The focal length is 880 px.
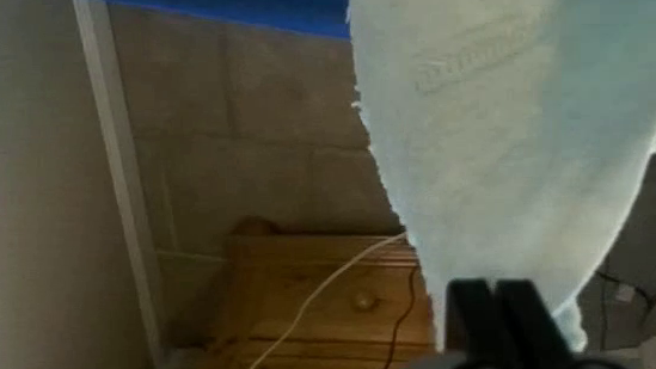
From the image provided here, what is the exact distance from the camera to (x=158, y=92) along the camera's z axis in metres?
1.67

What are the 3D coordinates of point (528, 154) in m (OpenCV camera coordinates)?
(0.042, -0.006, 0.182)

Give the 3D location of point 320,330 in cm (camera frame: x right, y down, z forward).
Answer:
(-1.3, 26.3, 156.4)

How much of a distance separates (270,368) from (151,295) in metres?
0.53

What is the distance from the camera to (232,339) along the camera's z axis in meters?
1.59

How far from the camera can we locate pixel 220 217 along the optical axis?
1.82 metres

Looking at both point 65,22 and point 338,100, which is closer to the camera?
point 65,22

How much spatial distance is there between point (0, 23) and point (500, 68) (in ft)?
4.00

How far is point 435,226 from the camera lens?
178mm

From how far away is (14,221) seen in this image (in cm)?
135.8

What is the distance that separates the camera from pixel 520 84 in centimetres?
19.1

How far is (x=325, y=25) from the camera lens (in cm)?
53.5

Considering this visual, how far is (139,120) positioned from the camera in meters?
1.72

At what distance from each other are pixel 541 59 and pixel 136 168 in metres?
1.64

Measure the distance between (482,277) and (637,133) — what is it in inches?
1.77

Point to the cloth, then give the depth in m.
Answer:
(494, 94), 0.190 m

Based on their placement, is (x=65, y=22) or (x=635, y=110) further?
(x=65, y=22)

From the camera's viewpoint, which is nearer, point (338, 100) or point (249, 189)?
point (338, 100)
